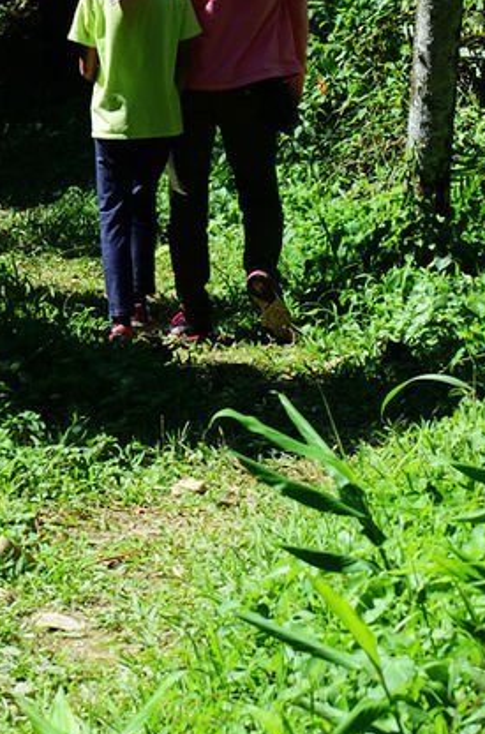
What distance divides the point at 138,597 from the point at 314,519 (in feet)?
1.95

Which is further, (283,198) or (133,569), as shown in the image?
(283,198)

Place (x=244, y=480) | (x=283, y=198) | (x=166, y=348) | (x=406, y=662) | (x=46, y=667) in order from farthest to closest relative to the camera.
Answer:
(x=283, y=198), (x=166, y=348), (x=244, y=480), (x=46, y=667), (x=406, y=662)

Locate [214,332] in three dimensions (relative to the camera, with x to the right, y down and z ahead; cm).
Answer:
(-13, -16, 756)

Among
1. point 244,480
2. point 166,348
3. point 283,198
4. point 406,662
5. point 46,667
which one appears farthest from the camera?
point 283,198

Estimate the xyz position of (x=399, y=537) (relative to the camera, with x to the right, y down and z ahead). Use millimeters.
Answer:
(407, 440, 4392)

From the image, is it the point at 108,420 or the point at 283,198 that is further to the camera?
the point at 283,198

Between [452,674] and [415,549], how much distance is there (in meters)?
0.76

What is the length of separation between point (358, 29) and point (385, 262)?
2072 millimetres

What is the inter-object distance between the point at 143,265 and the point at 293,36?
48.3 inches

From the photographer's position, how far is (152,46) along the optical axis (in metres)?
7.22

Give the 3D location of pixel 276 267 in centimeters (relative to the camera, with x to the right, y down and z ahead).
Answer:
(15, -46, 771)

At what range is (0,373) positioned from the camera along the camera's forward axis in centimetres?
616

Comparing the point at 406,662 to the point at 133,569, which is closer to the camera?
the point at 406,662

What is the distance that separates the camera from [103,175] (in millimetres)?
7451

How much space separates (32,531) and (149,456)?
783 mm

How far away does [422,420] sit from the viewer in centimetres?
606

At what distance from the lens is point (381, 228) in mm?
8106

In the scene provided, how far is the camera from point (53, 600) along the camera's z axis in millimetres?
4725

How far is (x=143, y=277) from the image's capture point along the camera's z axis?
300 inches

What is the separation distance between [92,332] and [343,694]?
3874 mm

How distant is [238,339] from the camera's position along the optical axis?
7.51m

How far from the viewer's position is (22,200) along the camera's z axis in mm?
11294
